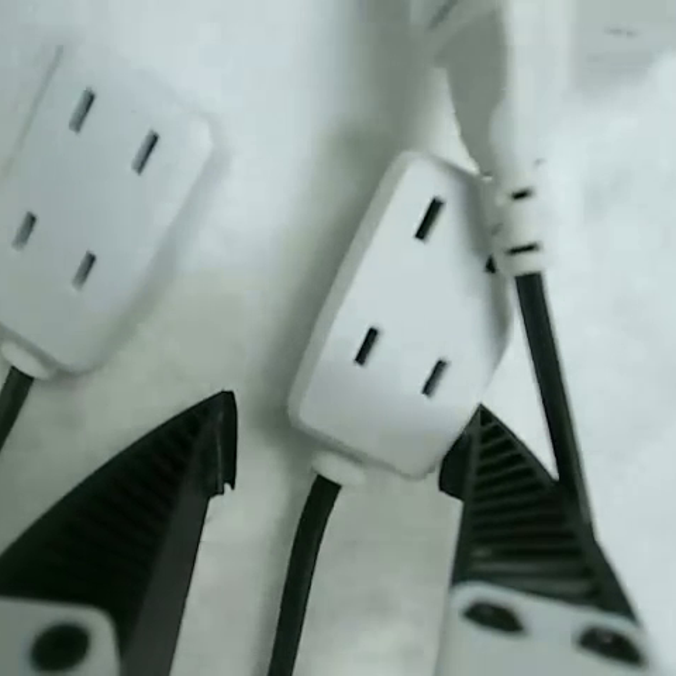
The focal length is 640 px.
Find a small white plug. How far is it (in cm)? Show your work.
Pixel: (411, 334)
Endpoints: (353, 456), (479, 190)
Span in the image = sqrt((479 - 353)^2 + (456 - 190)^2) = 294 px
Actual span: about 4.9 cm
Depth = focal length * actual span / span in the image = 640 * 4.9 / 294 = 10.7 cm
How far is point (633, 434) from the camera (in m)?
0.12
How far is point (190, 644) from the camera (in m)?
0.14
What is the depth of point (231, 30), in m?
0.12
